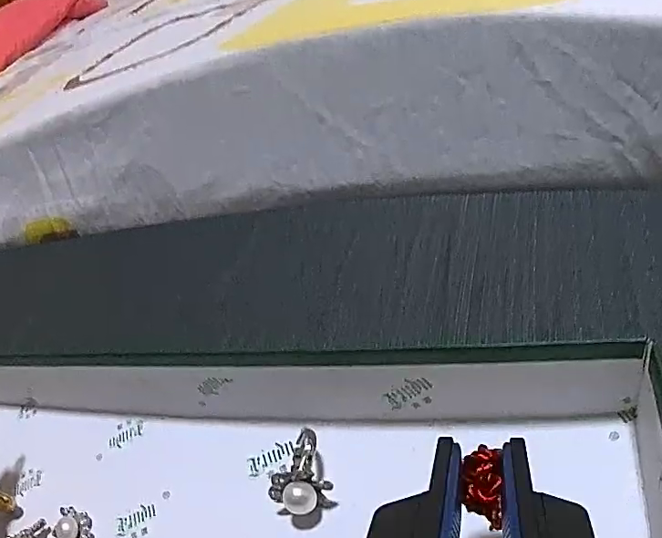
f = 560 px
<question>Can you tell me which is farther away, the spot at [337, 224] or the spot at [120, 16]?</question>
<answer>spot at [120, 16]</answer>
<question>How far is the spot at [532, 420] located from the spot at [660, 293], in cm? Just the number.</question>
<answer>10.3</answer>
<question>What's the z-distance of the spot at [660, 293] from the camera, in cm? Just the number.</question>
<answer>21.7</answer>
